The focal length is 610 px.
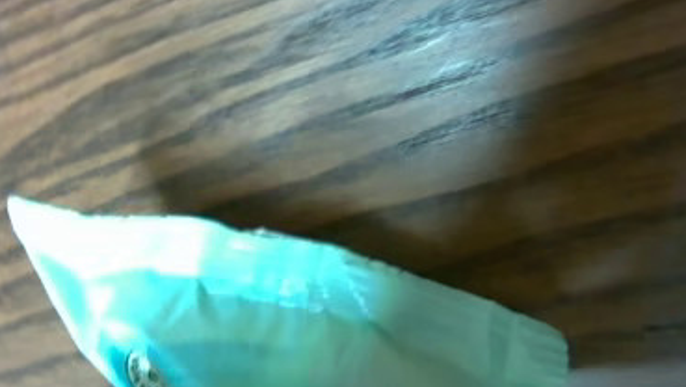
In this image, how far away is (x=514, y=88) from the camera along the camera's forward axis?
0.291 ft

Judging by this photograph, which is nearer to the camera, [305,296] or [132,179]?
[305,296]

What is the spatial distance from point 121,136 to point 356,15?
0.049 meters

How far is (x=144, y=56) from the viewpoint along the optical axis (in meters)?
0.103

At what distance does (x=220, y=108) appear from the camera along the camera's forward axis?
0.102 m

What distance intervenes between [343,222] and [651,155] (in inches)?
1.84

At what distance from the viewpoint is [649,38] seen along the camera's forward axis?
0.270 feet

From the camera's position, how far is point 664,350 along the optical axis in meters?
0.094

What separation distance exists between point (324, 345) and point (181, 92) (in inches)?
1.96

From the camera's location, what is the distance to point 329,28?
93 millimetres

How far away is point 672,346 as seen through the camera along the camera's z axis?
0.094 m

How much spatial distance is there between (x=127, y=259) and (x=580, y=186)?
0.228 feet

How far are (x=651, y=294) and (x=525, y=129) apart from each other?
0.032 m

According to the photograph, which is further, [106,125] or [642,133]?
[106,125]

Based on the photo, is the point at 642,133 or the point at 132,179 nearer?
the point at 642,133

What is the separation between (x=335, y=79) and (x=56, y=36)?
0.053m

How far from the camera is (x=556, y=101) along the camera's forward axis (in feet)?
0.288

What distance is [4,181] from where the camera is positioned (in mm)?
121

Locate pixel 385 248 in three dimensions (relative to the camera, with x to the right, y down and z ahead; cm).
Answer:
(0.7, 0.9, 10.2)

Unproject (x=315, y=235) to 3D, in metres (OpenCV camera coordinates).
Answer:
(-0.005, 0.007, 0.105)

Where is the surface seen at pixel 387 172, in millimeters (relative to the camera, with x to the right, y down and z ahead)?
(7, -3, 98)
